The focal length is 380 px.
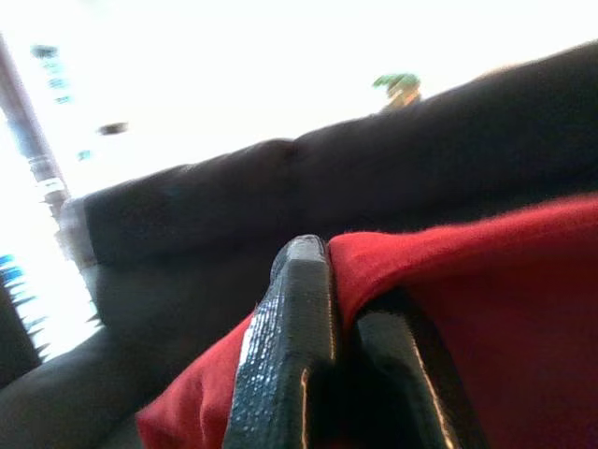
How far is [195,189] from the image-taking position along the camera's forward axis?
762mm

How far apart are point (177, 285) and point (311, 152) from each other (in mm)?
385

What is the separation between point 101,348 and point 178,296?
235mm

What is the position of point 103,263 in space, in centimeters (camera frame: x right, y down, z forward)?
(-45.2, 9.1, 86.1)

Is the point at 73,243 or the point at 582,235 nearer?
the point at 582,235

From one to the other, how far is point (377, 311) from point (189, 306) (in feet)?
2.51

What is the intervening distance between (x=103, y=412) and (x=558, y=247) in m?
0.90

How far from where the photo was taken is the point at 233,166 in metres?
0.75

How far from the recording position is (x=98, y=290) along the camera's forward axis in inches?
33.84

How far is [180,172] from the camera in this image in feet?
2.57

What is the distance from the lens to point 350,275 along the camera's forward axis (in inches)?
2.68

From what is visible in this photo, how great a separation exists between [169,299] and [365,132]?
0.52m

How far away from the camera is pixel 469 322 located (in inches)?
2.77

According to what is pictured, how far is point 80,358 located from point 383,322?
0.93m

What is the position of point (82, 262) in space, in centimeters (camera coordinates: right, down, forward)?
(-51.1, 9.1, 88.2)

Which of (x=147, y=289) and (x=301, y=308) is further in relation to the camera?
(x=147, y=289)

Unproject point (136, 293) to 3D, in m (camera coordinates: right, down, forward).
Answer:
(-0.355, 0.150, 0.815)

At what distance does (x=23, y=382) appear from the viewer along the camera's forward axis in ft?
2.50

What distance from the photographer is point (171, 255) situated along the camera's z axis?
2.603ft

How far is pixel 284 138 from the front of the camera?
75.9 centimetres
